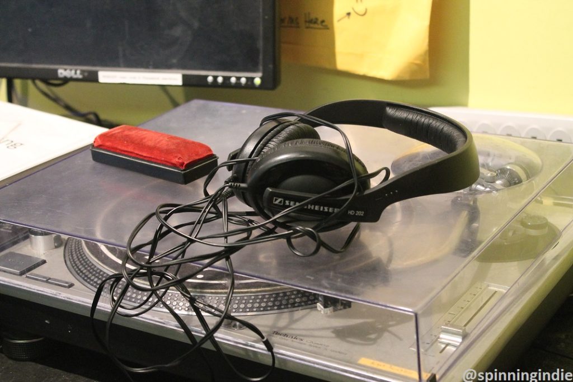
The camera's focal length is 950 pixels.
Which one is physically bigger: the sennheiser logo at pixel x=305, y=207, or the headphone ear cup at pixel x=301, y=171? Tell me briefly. The headphone ear cup, in real size.
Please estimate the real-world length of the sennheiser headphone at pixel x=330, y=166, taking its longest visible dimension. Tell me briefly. I'd put the sennheiser headphone at pixel x=330, y=166 at 17.8 centimetres.
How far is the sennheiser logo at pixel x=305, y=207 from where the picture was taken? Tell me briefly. About 68.8 centimetres.
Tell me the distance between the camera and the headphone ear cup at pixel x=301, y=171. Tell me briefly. Approximately 68.4 centimetres.
